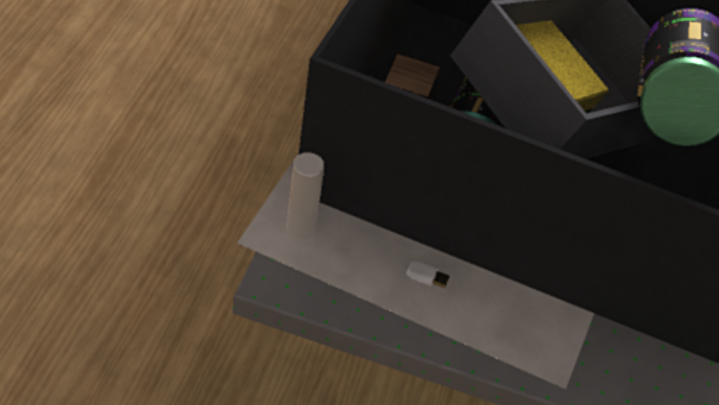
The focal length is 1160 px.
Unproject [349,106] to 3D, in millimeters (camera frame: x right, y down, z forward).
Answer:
(-8, -78, 945)

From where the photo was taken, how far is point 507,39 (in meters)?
0.970

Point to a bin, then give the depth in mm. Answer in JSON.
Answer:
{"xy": [538, 88], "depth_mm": 957}

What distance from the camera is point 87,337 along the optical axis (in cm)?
169.7

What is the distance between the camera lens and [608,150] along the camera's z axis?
1035 mm

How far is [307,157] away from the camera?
968mm

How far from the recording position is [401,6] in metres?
1.171

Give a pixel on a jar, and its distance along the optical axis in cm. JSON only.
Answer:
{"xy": [687, 78], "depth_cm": 88.8}

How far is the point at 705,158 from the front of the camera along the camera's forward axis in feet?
3.736

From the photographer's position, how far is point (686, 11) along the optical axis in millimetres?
992

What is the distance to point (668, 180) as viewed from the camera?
1114 mm

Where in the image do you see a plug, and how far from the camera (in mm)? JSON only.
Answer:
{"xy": [426, 274], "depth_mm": 1003}

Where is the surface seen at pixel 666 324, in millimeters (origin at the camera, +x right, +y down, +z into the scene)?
(261, 103, 982)
